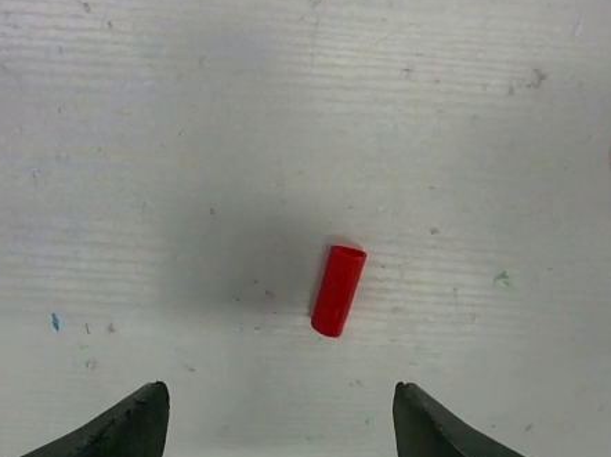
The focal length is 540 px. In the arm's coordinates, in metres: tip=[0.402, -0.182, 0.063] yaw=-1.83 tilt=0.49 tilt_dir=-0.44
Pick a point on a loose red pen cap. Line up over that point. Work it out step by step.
Loose red pen cap: pixel (337, 290)
Spot straight below the gripper: (280, 325)
Error right in the picture ≈ 0.020 m
Error up in the picture ≈ 0.016 m
Picture right, in the arm's axes = (cos(yaw), sin(yaw)) = (cos(-1.83), sin(-1.83)) = (-0.256, -0.967)
Picture up, in the arm's axes = (-sin(yaw), cos(yaw)) = (0.967, -0.256)
Move = error right × picture right + error up × picture up = 0.020 × (-0.256, -0.967) + 0.016 × (0.967, -0.256) = (0.010, -0.023) m
New position = tip + move = (0.402, -0.182) + (0.010, -0.023) = (0.412, -0.205) m
Length of the move = √(0.010² + (-0.023)²) = 0.025 m
Lined up to begin with (within 0.02 m)? 0.025 ≥ 0.02, so no
